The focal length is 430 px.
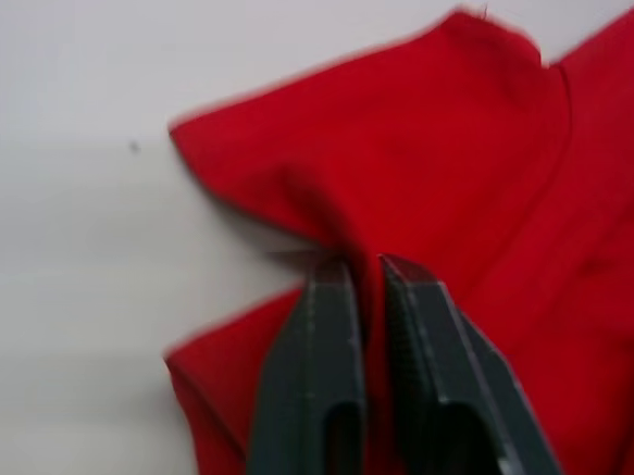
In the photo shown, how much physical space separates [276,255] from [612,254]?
0.089 m

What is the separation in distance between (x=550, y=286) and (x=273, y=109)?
0.086m

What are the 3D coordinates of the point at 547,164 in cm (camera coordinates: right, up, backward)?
(6.8, 2.1, -12.4)

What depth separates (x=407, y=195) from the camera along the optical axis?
4.32 inches

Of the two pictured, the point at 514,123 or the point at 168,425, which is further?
the point at 514,123

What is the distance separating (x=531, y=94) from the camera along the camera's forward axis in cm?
13.9

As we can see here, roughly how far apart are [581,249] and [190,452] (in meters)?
0.106

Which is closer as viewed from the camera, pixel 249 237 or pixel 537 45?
pixel 249 237

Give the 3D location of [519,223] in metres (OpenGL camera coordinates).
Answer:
(0.054, 0.004, -0.113)

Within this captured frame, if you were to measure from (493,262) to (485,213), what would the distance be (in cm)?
1.5

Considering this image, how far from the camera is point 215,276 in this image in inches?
4.09

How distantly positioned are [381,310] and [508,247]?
0.163 feet

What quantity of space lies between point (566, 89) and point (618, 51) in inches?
1.08

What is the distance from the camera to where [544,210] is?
115 millimetres

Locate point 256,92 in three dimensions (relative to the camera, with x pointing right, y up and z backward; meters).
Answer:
(-0.018, 0.043, -0.126)

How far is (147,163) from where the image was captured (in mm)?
117

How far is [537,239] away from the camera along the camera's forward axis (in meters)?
0.110

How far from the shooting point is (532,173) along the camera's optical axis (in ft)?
0.402

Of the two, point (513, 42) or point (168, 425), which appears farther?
point (513, 42)

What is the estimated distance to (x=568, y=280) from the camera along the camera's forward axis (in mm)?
106

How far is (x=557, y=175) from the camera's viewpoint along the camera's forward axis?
0.401 feet
